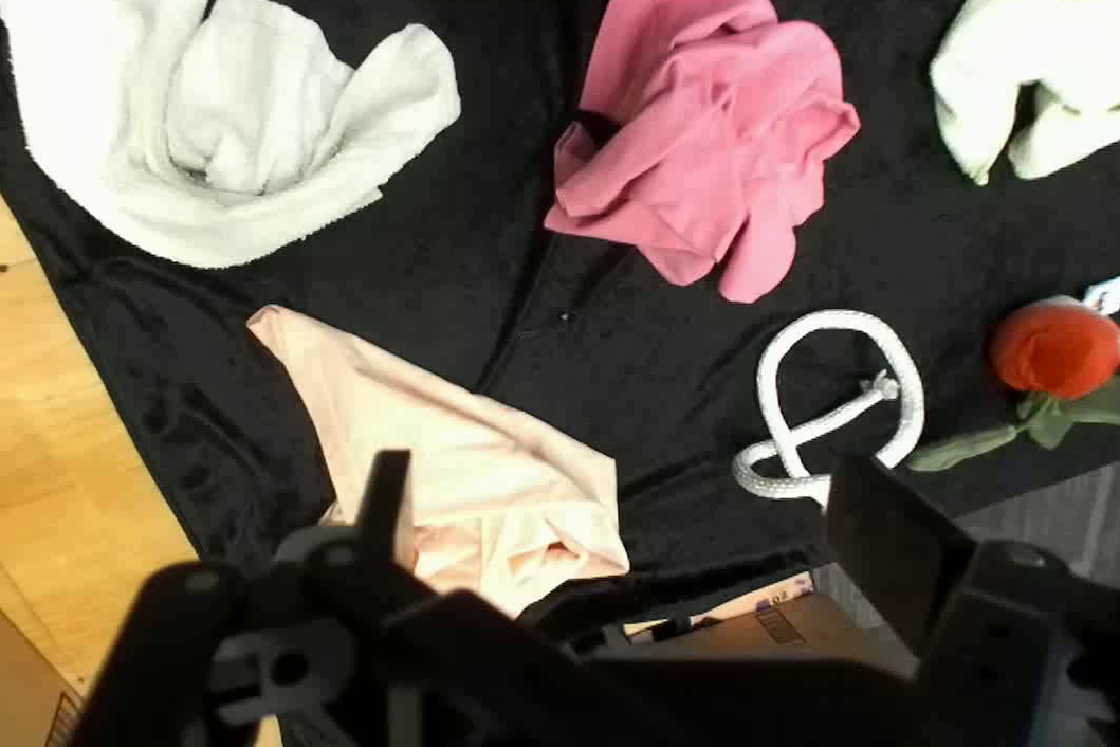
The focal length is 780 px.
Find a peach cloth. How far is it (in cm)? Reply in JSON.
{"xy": [512, 489], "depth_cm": 56.1}
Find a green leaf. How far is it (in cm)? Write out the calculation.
Pixel: (964, 447)
Edges: (908, 466), (1017, 430)
Apparent span = √((1017 − 908)² + (466 − 430)²) = 115 px
Real span ≈ 9.8 cm
Distance from the camera = focal length × real span / apparent span = 780 × 9.8 / 115 = 66.5 cm
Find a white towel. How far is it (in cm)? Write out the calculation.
Pixel: (212, 134)
Edges: (23, 126), (446, 126)
Apparent span = 446 − 23 = 423 px
Real span ≈ 23.5 cm
Distance from the camera = focal length × real span / apparent span = 780 × 23.5 / 423 = 43.3 cm
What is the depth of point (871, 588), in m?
0.142
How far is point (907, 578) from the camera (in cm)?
13.1
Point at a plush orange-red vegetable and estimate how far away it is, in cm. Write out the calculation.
Pixel: (1058, 341)
Edges: (1048, 392), (1065, 300)
Apparent span = √((1065 − 1048)² + (392 − 300)²) = 94 px
Real span ≈ 7.5 cm
Distance from the camera = focal length × real span / apparent span = 780 × 7.5 / 94 = 62.2 cm
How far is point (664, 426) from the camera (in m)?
0.613
